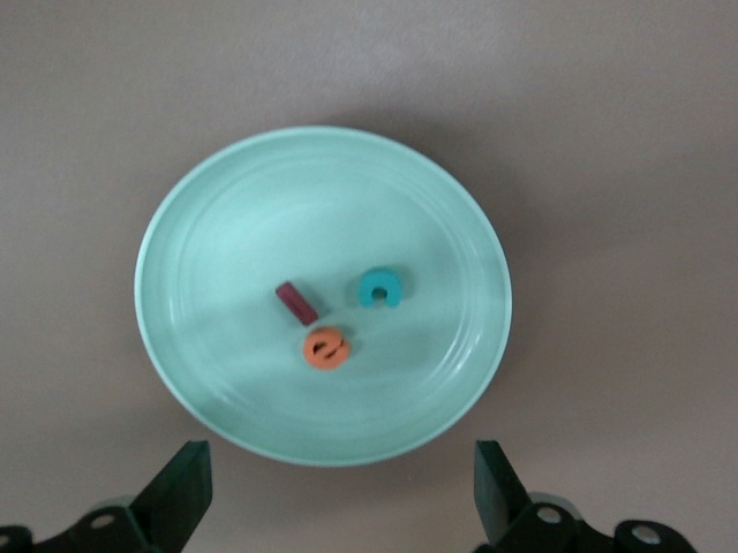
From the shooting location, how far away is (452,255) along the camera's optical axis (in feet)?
0.786

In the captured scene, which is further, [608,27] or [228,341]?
[228,341]

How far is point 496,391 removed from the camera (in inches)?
11.19

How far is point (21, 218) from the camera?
0.782 ft

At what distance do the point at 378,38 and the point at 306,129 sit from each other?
0.058m

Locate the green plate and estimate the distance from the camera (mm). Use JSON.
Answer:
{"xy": [208, 380], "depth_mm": 259}

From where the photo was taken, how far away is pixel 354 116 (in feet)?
0.726

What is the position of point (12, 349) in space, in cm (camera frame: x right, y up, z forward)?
(-21.8, -4.1, 26.8)

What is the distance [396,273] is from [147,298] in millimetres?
132

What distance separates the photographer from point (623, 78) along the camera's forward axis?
216 mm

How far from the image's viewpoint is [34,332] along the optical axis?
26.4cm

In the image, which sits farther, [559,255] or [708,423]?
[708,423]

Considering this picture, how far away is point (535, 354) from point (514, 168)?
0.115m

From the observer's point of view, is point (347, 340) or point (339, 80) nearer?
point (339, 80)

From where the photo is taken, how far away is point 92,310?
25.9cm

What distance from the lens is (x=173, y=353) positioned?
0.812 ft

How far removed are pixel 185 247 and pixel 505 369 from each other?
0.200 m

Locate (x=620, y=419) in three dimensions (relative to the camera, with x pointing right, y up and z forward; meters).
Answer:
(0.164, -0.092, 0.294)
